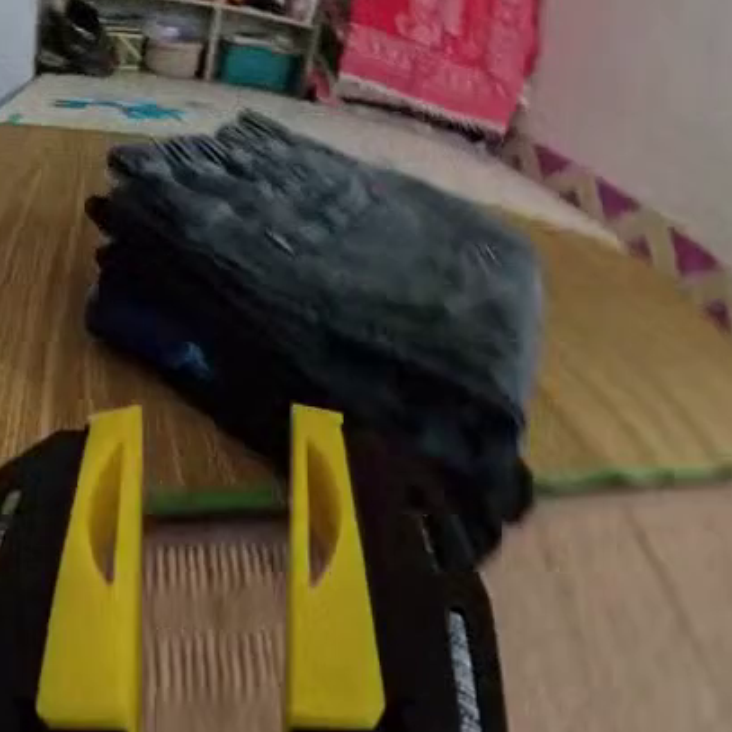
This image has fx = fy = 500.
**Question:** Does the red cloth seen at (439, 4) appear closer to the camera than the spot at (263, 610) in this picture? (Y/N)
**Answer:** N.

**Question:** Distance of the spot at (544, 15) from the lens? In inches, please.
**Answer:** 85.5 inches.

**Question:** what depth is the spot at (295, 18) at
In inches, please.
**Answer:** 83.8 inches.

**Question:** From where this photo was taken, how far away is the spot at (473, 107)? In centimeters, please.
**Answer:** 230.6 centimeters.

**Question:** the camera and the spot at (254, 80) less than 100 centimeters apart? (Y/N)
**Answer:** N.

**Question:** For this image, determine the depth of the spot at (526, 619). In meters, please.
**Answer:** 0.371 meters.

